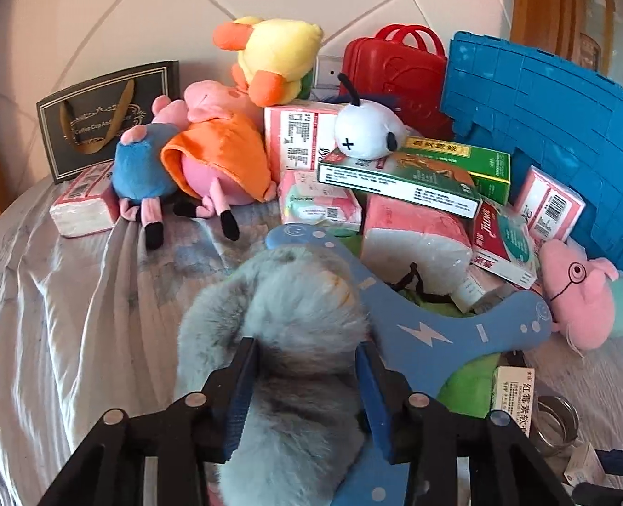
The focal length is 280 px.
Input: Say the depth of the surface at (x=174, y=118). Reply in plain English.
Output: The camera is separated from the surface at (x=174, y=118) by 30.2 centimetres.
Input: what's the real distance the surface at (x=132, y=302) to the surface at (x=195, y=188)
Reply in plain English.
Output: The surface at (x=132, y=302) and the surface at (x=195, y=188) are 14.2 centimetres apart.
Input: Camera-to-surface at (x=467, y=401) range? Reply in plain English.
Output: The surface at (x=467, y=401) sits 14.2 centimetres from the camera.
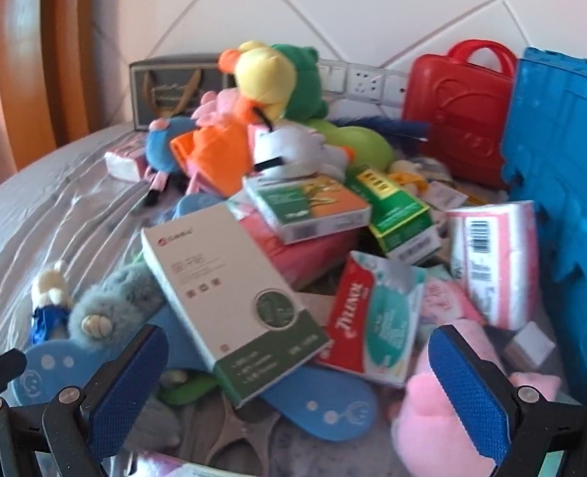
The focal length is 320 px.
Input: Say the depth of the surface at (x=115, y=220). Reply in plain English.
Output: The camera is separated from the surface at (x=115, y=220) by 39.4 centimetres.
Input: what's the real distance the surface at (x=115, y=220) to the surface at (x=465, y=247)
Reply in plain English.
Output: The surface at (x=115, y=220) and the surface at (x=465, y=247) are 43.2 centimetres apart.
Input: Camera-to-surface at (x=465, y=247) range? Reply in plain English.
Output: The surface at (x=465, y=247) sits 27.2 centimetres from the camera.
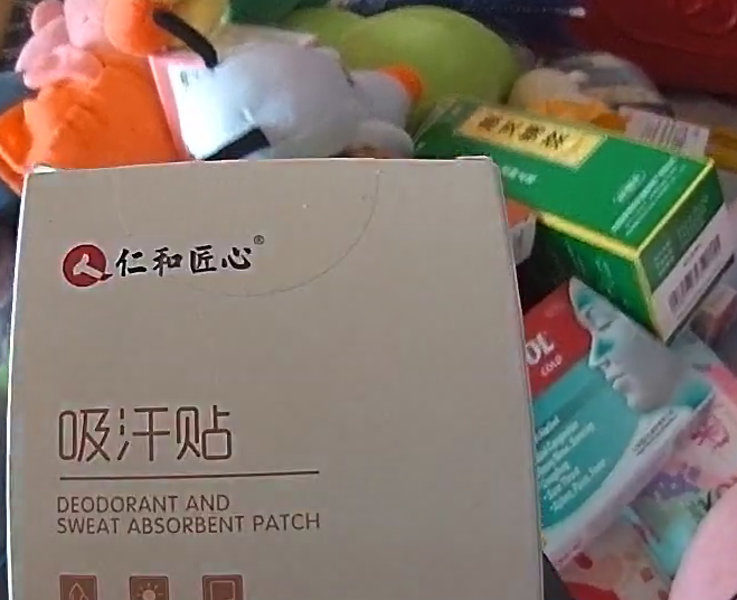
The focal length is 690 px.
Input: Say the depth of the surface at (x=572, y=522). Reply in plain English.
Output: The camera is separated from the surface at (x=572, y=522) by 19.1 centimetres.
Input: what's the real distance the surface at (x=324, y=62) to the surface at (x=544, y=260)
Reply in plain English.
Output: The surface at (x=324, y=62) and the surface at (x=544, y=260) are 12.1 centimetres apart.
Input: Camera-to-surface at (x=438, y=8) range? Reply in plain English.
Output: The surface at (x=438, y=8) sits 44.6 centimetres from the camera.
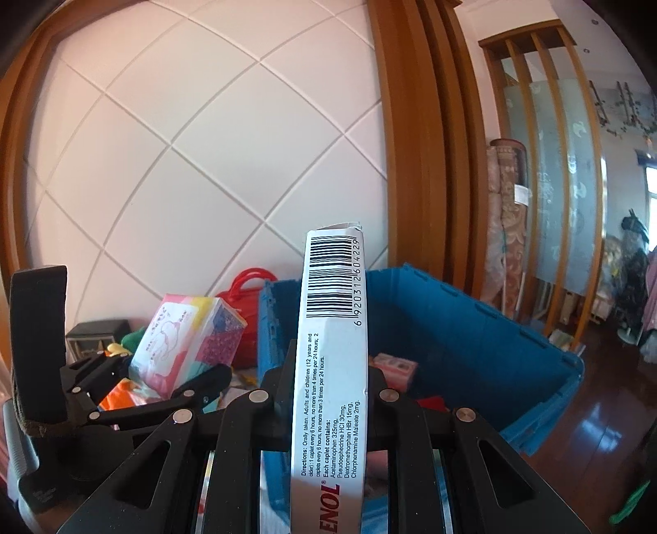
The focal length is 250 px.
Input: Say the depth of the surface at (x=256, y=272). Reply in plain English.
Output: The camera is separated from the surface at (x=256, y=272) by 74.6 centimetres.
Input: what's the real distance the surface at (x=498, y=284) to the surface at (x=281, y=237)
Reply in plain English.
Output: The surface at (x=498, y=284) and the surface at (x=281, y=237) are 98.5 centimetres apart.
Input: Camera-to-surface at (x=283, y=406) range? Reply in plain English.
Output: The surface at (x=283, y=406) sits 7.4 centimetres from the camera.
